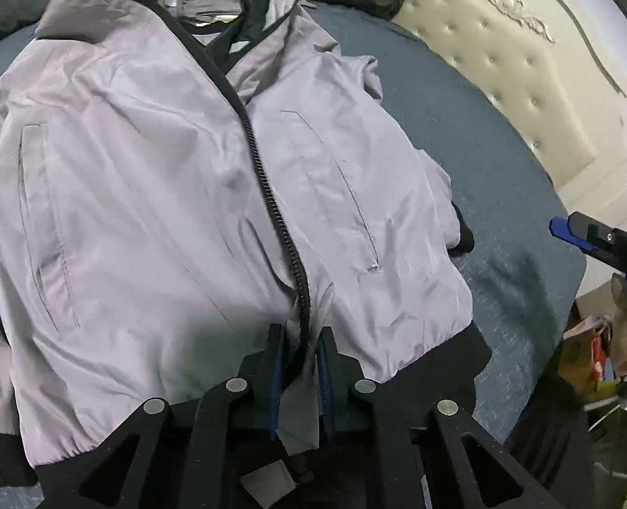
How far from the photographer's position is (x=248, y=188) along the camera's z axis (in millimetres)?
153

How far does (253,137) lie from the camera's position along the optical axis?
0.170 meters

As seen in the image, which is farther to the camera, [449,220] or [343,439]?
[449,220]

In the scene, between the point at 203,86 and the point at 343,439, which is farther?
the point at 203,86

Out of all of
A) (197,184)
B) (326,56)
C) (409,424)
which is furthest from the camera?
(326,56)

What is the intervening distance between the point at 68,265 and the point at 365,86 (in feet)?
1.145

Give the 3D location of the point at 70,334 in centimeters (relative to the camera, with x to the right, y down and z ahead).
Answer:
(-13.0, 4.2, 9.7)

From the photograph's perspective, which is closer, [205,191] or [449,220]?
[205,191]

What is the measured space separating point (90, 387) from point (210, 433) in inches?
4.07

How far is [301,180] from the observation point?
176 mm

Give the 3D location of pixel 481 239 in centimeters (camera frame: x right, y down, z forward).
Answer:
(21.7, -2.0, 30.1)

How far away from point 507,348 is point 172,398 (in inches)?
12.73

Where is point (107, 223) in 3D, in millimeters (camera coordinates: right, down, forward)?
(-117, -19, 122)

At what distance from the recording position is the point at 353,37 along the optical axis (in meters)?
0.525

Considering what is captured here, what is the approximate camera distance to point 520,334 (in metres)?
0.255

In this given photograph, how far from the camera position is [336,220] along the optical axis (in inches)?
6.85

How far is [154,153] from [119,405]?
0.483 ft

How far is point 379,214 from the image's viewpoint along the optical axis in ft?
0.601

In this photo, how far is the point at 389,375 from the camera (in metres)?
0.140

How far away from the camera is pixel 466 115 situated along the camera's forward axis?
0.498 metres

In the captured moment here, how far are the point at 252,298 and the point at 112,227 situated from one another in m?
0.092

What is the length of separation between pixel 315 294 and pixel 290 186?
0.245 ft

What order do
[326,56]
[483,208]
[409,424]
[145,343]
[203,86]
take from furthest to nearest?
[483,208] → [326,56] → [203,86] → [145,343] → [409,424]
